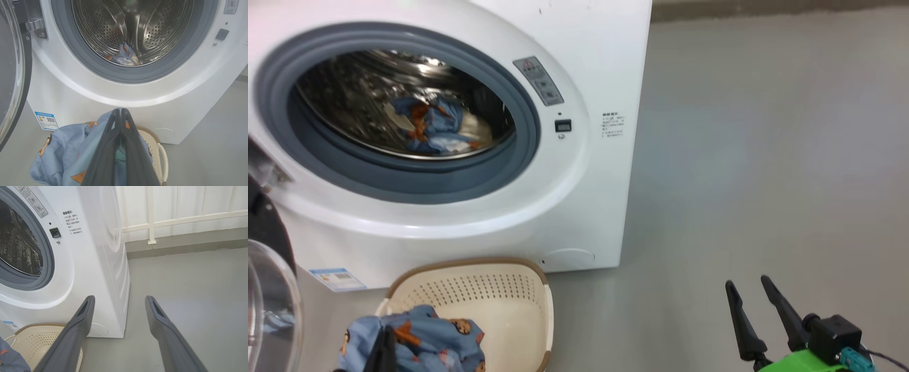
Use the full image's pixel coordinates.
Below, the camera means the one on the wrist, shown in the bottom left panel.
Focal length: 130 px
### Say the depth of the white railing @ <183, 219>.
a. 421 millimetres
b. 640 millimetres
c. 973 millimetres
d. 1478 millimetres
c.

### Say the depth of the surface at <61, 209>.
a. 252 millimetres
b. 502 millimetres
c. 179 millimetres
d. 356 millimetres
a.

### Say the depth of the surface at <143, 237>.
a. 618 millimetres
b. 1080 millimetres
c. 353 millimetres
b.

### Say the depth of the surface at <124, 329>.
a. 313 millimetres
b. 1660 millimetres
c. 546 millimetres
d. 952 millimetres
c.

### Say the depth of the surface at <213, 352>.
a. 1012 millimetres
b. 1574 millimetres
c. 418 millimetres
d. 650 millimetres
c.

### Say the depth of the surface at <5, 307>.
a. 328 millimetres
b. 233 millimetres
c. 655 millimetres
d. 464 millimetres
d.

